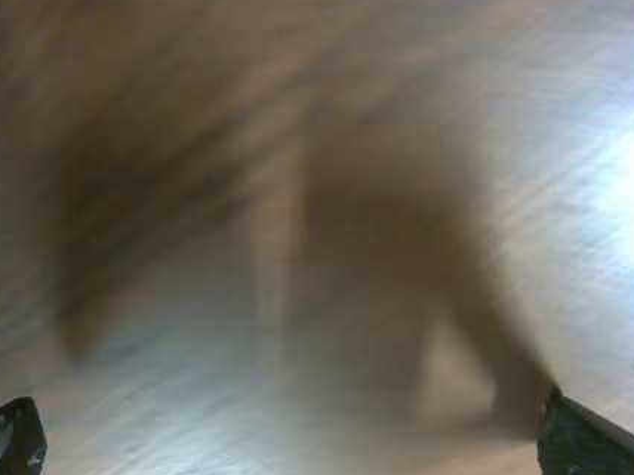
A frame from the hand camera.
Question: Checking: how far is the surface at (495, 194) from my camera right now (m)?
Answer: Measured from the camera, the surface at (495, 194) is 0.077 m away.

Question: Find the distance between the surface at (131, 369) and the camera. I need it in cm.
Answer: Looking through the camera, the surface at (131, 369) is about 9.7 cm away.

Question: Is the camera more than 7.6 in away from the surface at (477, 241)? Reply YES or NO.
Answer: NO

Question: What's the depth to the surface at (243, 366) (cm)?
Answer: The surface at (243, 366) sits 9.5 cm from the camera.

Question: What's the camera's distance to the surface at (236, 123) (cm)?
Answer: The camera is separated from the surface at (236, 123) by 7.4 cm.

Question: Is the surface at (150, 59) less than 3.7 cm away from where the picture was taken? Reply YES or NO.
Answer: NO

